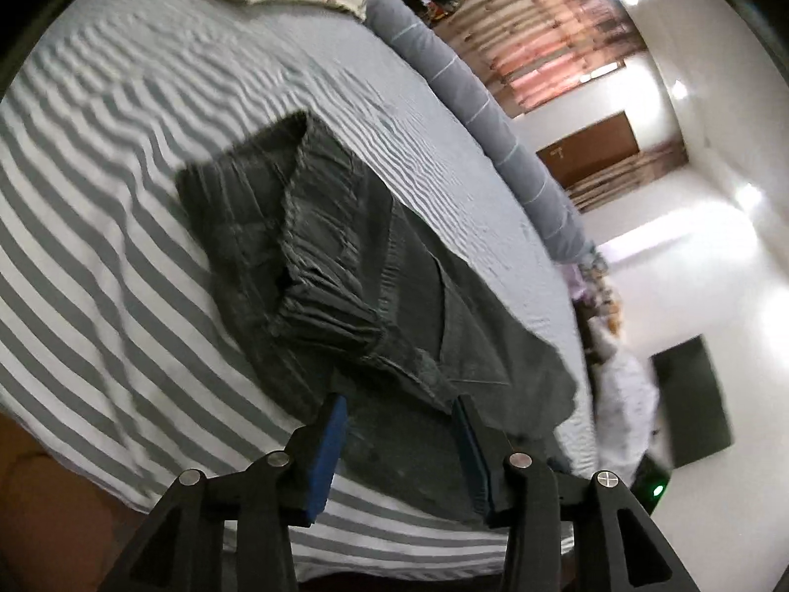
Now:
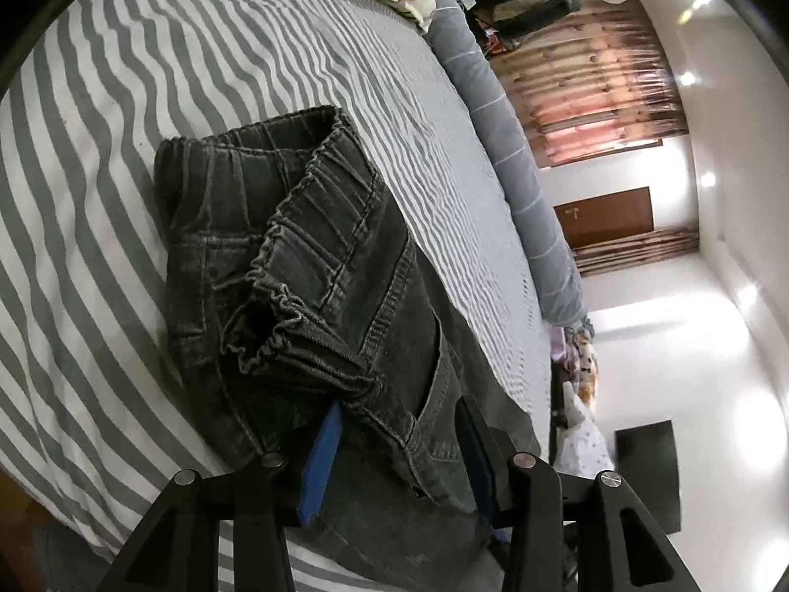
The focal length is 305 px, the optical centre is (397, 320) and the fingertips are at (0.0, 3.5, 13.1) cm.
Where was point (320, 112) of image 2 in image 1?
[293, 118]
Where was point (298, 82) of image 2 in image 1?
[266, 99]
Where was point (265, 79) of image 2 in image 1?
[238, 104]
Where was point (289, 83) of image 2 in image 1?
[258, 102]
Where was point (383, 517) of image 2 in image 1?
[427, 449]
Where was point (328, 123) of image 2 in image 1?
[303, 125]
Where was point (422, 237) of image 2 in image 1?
[409, 199]
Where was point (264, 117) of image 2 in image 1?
[247, 134]
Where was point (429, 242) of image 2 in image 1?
[416, 203]
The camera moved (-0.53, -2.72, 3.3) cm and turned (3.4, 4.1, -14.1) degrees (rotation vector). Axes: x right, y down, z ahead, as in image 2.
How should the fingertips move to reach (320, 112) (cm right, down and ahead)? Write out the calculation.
Same point in image 1: (293, 118)
Lens distortion: too large to triangulate
Estimated depth ≈ 13.6 cm
Right of the camera ≈ -4.3 cm
Down from the camera ≈ -11.6 cm
From the fingertips = (right, down, depth) - fingertips = (-4.3, -11.6, 13.6) - (0.0, 3.5, 13.1) = (-4.3, -15.1, 0.5) cm
Would the fingertips close on that exact spot? no
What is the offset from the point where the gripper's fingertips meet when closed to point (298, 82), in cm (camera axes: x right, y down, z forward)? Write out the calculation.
Same point in image 1: (266, 99)
Lens distortion: too large to triangulate
Estimated depth ≈ 18.0 cm
Right of the camera ≈ -8.0 cm
Down from the camera ≈ -19.3 cm
From the fingertips = (right, down, depth) - fingertips = (-8.0, -19.3, 18.0) - (0.0, 3.5, 13.1) = (-8.0, -22.8, 4.9) cm
Would the fingertips close on that exact spot? no
